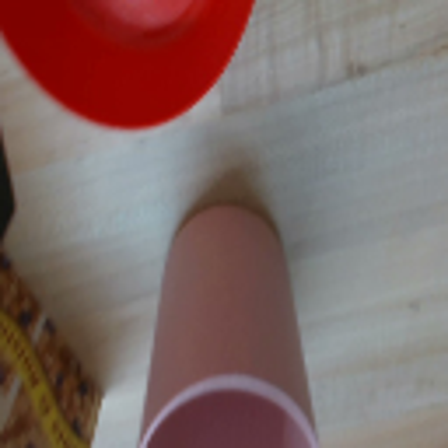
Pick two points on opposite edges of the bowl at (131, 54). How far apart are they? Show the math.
Actual size ≈ 7.7 cm
Edge pixels: (22, 64), (225, 64)
Apparent size = 225 − 22 = 203 px
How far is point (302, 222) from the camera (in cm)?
23.4
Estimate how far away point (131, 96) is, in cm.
17.3
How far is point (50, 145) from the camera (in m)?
0.215
